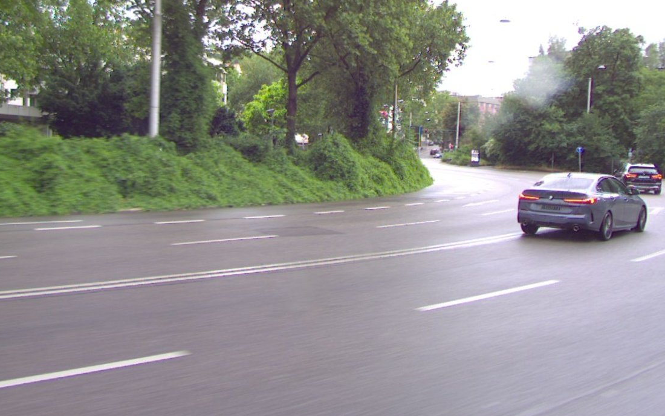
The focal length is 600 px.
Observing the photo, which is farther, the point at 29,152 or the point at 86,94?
the point at 86,94

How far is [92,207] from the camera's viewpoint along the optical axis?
17.5 metres

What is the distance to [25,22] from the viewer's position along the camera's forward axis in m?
46.8

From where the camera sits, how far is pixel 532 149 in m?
82.9

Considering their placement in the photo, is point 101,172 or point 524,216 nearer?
point 524,216

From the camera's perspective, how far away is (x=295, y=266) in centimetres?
894

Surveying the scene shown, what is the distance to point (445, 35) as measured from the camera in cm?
3569

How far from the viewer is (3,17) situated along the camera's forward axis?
4526cm

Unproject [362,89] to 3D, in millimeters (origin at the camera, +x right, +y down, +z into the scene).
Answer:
(1878, -7484, 39315)

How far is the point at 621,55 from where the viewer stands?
8126 cm

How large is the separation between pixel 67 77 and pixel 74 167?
2053cm

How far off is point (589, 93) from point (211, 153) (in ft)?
234

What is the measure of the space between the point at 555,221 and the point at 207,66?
1717cm

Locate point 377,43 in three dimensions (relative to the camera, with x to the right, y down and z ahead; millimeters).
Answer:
(2256, -8109, 30670)

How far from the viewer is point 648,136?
69.4 m

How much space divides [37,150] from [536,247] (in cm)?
1439

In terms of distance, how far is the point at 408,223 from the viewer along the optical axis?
15.5 m

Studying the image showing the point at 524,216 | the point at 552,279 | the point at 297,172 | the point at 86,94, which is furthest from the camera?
the point at 86,94

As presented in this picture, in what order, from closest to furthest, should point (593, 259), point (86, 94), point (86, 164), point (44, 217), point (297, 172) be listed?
point (593, 259) → point (44, 217) → point (86, 164) → point (297, 172) → point (86, 94)

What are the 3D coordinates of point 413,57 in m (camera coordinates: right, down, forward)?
(5.55, -10.14, 42.00)

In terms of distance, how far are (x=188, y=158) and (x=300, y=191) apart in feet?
16.5

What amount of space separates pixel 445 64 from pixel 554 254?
27.7 meters

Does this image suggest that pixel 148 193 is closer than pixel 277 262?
No
